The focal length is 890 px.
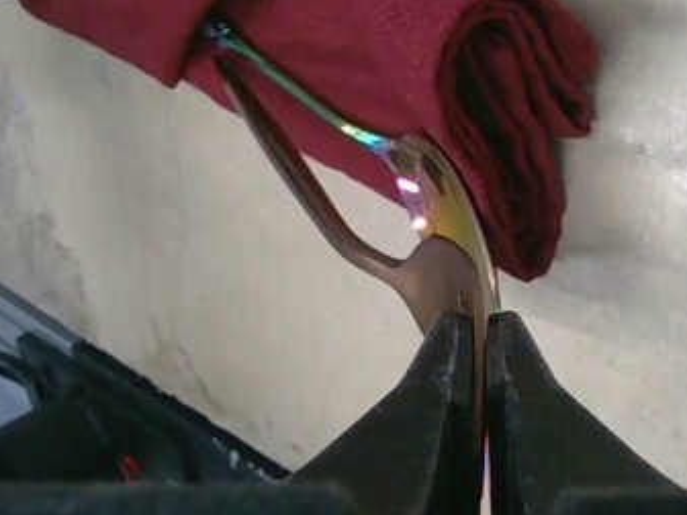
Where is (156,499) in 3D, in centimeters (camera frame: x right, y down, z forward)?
(-0.7, 0.9, 3.6)

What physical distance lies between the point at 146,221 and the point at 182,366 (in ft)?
0.270

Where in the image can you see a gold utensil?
(422, 246)

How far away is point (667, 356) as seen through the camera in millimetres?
227

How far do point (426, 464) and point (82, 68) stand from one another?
1.221ft

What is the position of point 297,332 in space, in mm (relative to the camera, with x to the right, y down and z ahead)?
(-17, 30, 368)

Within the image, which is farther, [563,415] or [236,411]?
[236,411]

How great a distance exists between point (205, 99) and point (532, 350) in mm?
253

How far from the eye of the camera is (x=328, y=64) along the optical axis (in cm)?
24.5

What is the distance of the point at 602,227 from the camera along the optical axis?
0.226 meters

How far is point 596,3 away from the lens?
20.1 cm

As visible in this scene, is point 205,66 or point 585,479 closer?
point 585,479

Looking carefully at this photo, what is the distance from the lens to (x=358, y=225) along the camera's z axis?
30.6 cm

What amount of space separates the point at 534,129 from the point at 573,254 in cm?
4.8

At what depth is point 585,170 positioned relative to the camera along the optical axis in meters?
0.223

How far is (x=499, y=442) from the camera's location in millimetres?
89

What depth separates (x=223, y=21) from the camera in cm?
27.5
